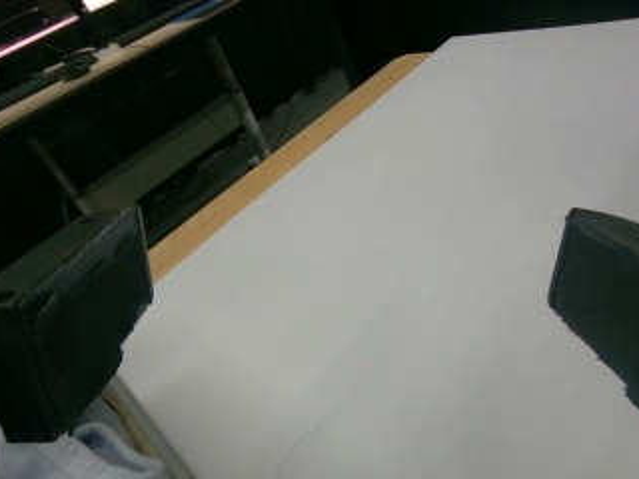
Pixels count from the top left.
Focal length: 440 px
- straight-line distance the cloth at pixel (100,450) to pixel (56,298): 8.1 inches
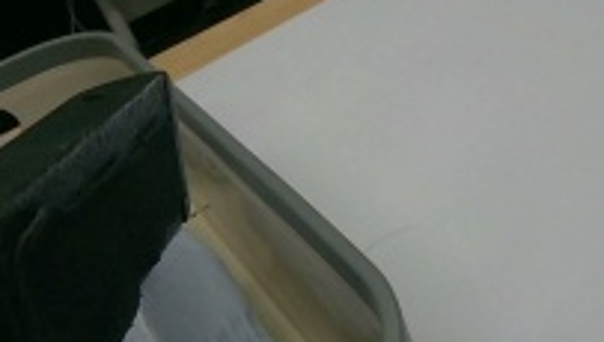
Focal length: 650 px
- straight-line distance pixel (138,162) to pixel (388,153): 9.7 inches
